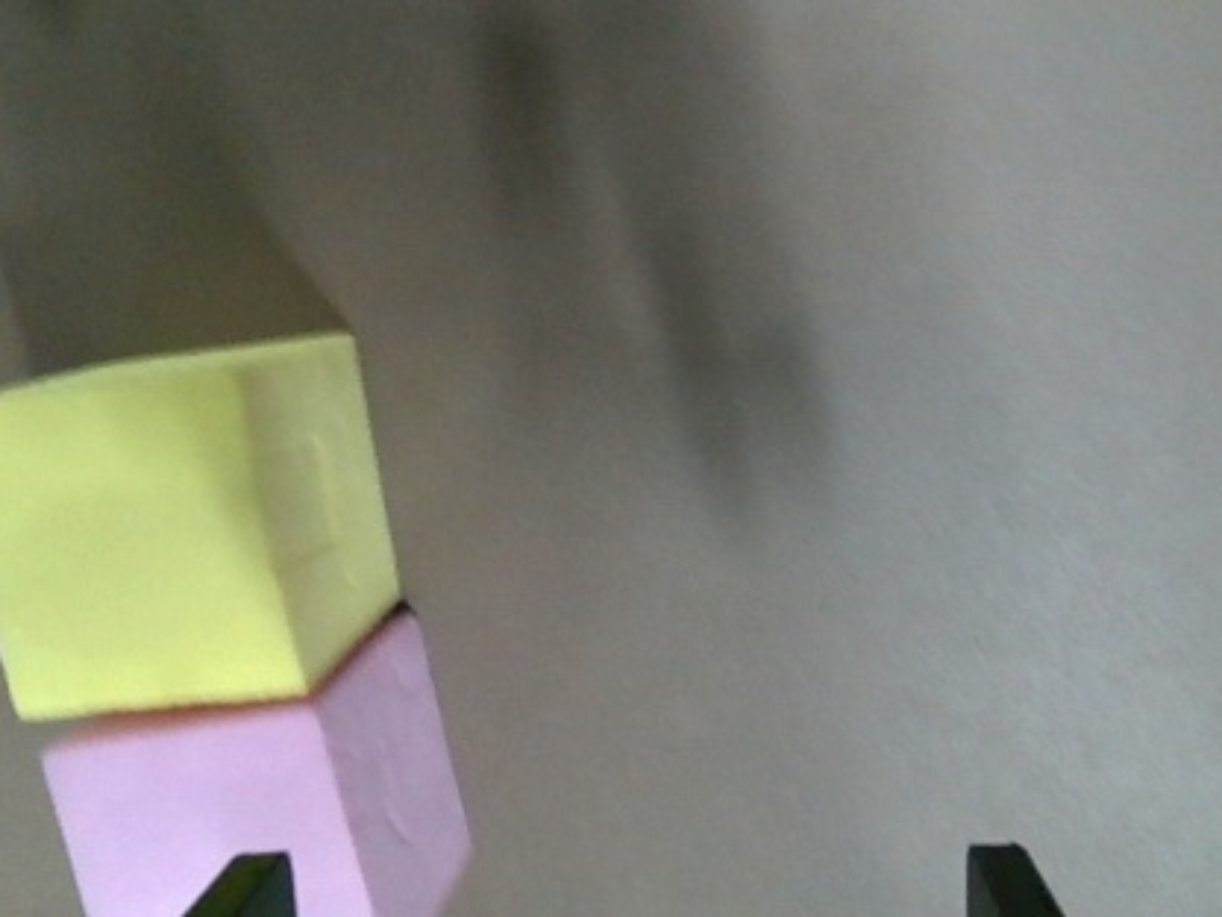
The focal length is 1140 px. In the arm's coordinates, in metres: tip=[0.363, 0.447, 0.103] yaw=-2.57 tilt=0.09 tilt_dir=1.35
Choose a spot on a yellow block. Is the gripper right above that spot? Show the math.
Yellow block: pixel (177, 518)
Spot straight below the gripper: (688, 621)
Error right in the image ≈ -0.089 m
Error up in the image ≈ 0.038 m
Image right, in the arm's axes = (cos(yaw), sin(yaw)) = (cos(-2.57), sin(-2.57)) = (-0.841, -0.541)
Image up, in the arm's axes = (-sin(yaw), cos(yaw)) = (0.541, -0.841)
Move = error right × image right + error up × image up = -0.089 × (-0.841, -0.541) + 0.038 × (0.541, -0.841) = (0.095, 0.016) m
New position = tip + move = (0.363, 0.447) + (0.095, 0.016) = (0.458, 0.463) m
Distance to move = √(0.095² + 0.016²) = 0.096 m
Lined up (within 0.02 m)? 0.096 ≥ 0.02, so no
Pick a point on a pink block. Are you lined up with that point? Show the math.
Pink block: pixel (339, 777)
Spot straight below the gripper: (688, 621)
Error right in the image ≈ -0.064 m
Error up in the image ≈ -0.014 m
Image right, in the arm's axes = (cos(yaw), sin(yaw)) = (cos(-2.57), sin(-2.57)) = (-0.841, -0.541)
Image up, in the arm's axes = (-sin(yaw), cos(yaw)) = (0.541, -0.841)
Move = error right × image right + error up × image up = -0.064 × (-0.841, -0.541) + (-0.014) × (0.541, -0.841) = (0.046, 0.046) m
New position = tip + move = (0.363, 0.447) + (0.046, 0.046) = (0.409, 0.493) m
Distance to move = √(0.046² + 0.046²) = 0.065 m
Lined up (within 0.02 m)? 0.065 ≥ 0.02, so no
